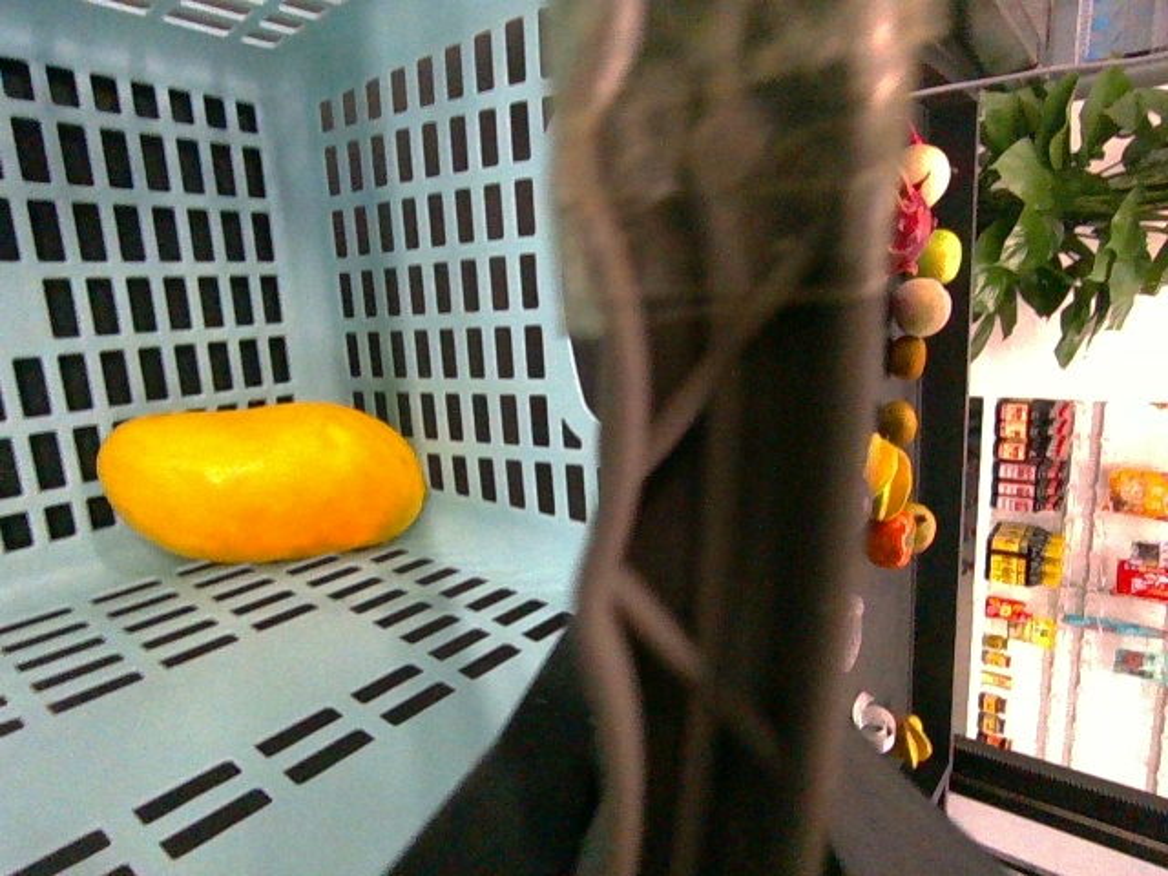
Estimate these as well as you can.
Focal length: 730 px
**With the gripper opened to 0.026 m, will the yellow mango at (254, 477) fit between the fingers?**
no

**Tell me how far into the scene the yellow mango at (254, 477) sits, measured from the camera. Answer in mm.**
About 276 mm.

